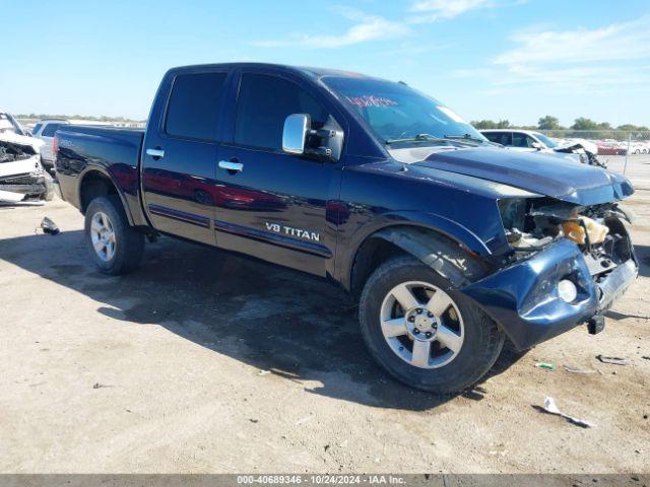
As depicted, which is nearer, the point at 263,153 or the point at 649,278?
the point at 263,153

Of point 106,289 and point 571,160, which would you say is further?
point 106,289

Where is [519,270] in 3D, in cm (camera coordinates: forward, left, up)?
(290, -105, -15)

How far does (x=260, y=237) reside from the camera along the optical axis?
4.12m

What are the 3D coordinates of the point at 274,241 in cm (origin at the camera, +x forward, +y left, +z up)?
(404, 38, 1)

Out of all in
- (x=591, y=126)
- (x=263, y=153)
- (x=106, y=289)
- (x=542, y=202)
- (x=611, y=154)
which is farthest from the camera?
(x=591, y=126)

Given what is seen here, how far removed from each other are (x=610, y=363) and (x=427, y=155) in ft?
6.44

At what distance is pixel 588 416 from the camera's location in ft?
10.1

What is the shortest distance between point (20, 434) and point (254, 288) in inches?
108

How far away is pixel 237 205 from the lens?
13.8ft

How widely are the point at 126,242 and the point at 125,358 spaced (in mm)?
1981

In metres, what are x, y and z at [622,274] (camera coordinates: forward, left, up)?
(3.67, -2.03, -0.21)

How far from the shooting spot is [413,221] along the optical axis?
10.6ft

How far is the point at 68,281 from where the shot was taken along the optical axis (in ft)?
18.2

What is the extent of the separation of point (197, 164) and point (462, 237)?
2433mm

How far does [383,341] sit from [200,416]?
1206 mm

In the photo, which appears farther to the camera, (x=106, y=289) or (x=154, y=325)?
(x=106, y=289)

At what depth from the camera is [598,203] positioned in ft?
11.2

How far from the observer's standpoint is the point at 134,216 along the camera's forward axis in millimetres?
5258

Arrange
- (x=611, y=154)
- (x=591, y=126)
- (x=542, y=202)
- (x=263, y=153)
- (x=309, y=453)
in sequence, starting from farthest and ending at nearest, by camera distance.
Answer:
(x=591, y=126), (x=611, y=154), (x=263, y=153), (x=542, y=202), (x=309, y=453)

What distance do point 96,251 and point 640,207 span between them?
1047cm

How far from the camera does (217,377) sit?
11.5 feet

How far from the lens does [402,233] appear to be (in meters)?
3.30
